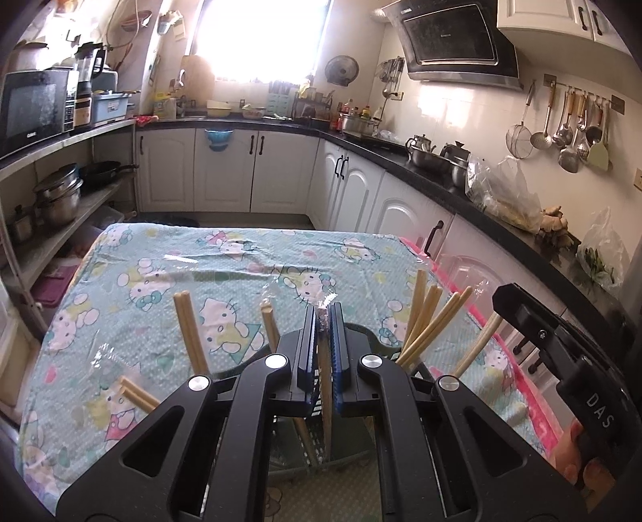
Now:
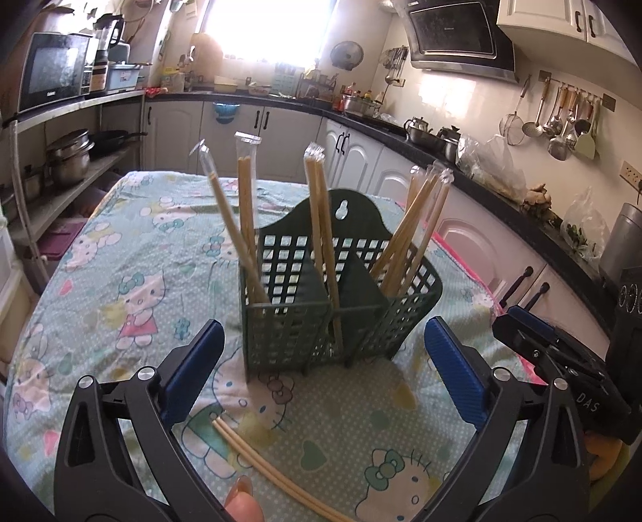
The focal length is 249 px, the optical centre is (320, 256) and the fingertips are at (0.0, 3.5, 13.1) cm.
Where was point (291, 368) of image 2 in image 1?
[278, 479]
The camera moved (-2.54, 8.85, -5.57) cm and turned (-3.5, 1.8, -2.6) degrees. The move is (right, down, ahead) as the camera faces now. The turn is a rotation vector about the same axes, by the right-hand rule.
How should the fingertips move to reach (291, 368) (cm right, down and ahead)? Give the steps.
Same point in image 1: (278, 479)
Lens distortion: too large to triangulate
Depth: about 22.4 cm
Right of the camera: about -2.9 cm
Down from the camera: about 10.9 cm
From the fingertips = (right, down, depth) - fingertips = (-2.9, 10.9, 22.4) - (0.0, 3.5, 13.1) = (-2.9, 7.4, 9.3) cm
Between the fingers? no
